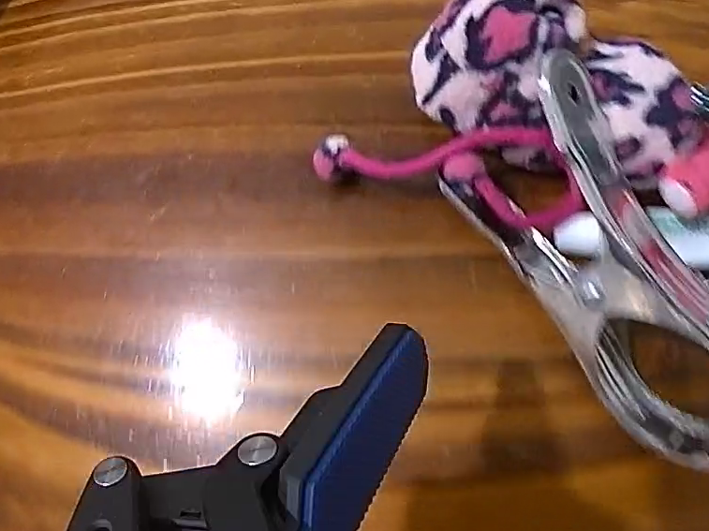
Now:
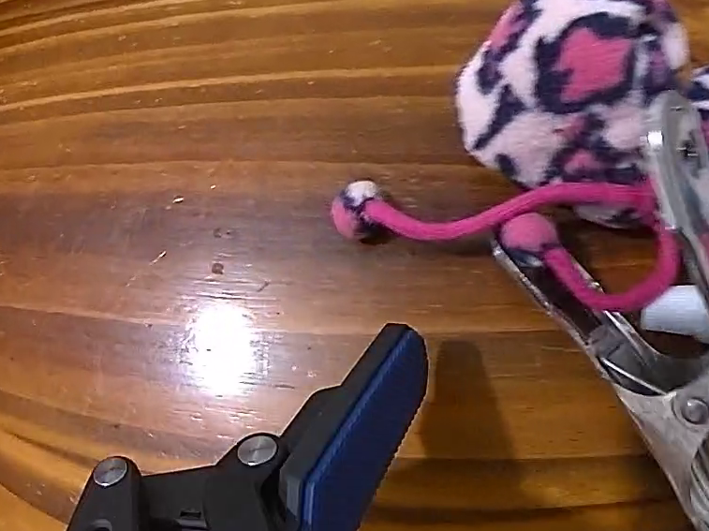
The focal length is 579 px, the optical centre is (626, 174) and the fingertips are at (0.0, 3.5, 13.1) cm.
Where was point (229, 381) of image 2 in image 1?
[225, 304]
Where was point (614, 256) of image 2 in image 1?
[535, 192]
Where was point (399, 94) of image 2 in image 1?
[369, 71]
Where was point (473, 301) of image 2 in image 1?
[424, 228]
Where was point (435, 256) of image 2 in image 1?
[394, 193]
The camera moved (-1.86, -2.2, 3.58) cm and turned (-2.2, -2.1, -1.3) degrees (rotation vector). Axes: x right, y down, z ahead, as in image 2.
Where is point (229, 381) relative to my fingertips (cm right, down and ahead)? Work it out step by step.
Match in image 1: (225, 304)
Lens distortion: too large to triangulate
Estimated depth ≈ 11.3 cm
Right of the camera ≈ -9.9 cm
Down from the camera ≈ 5.2 cm
From the fingertips = (right, down, depth) − fingertips = (-9.9, 5.2, 11.3) − (0.0, 3.5, 13.1) = (-9.9, 1.7, -1.8) cm
Between the fingers? no
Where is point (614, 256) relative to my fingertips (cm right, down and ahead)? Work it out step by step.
Match in image 1: (535, 192)
Lens distortion: small
Corrected for the turn = (535, 192) rotated by (2.2, 2.1, 1.3) degrees = (557, 168)
Parallax in y = 168 − 256 = -88 px
Pixels from centre = 168 − 174 = -6 px
Depth = (focal length × move down − pixels from centre × move ahead) / parallax = (579 × (-2.2) − (-6) × 3.58) / (-88) = (-1273.8 − (-21.48)) / (-88) = -1252.32 / (-88) = 14.2 cm
Right of the camera = (x − centre x) × depth / focal length = (614 − 626) × 14.2 / 579 = -0.3 cm
Down from the camera = (y − centre y) × depth / focal length = (256 − 174) × 14.2 / 579 = 2.0 cm
From the fingertips = (right, down, depth) − fingertips = (-0.3, 2.0, 14.2) − (0.0, 3.5, 13.1) = (-0.3, -1.5, 1.1) cm
Between the fingers? maybe
